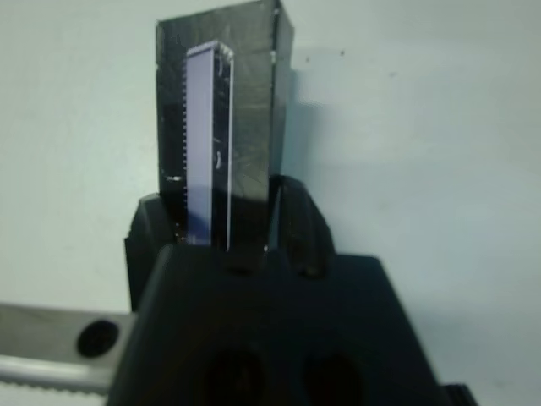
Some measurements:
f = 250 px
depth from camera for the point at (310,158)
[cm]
14.5 cm
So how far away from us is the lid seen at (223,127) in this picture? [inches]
3.9 in
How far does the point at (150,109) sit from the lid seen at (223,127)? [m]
0.110 m
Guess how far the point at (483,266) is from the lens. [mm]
122 mm
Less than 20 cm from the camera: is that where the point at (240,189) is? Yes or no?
yes
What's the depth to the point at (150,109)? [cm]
18.1 cm
